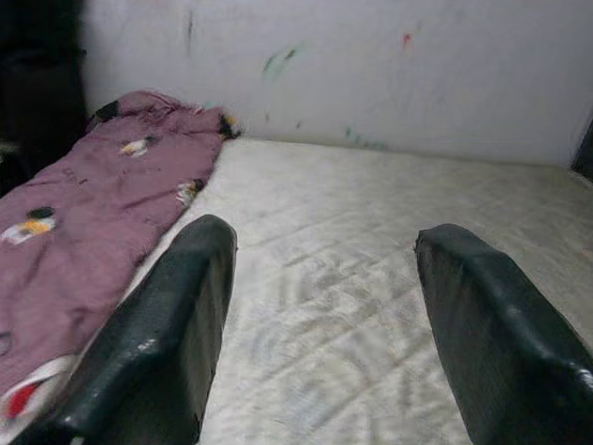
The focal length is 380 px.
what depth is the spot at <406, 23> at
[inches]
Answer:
about 48.7 in
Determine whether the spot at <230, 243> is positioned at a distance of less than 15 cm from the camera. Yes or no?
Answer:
yes
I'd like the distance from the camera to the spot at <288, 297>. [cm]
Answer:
about 68.1 cm
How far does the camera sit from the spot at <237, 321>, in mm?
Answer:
about 622 mm
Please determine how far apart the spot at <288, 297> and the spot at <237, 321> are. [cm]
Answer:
about 10.4 cm
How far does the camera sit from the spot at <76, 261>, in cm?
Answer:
about 68.3 cm
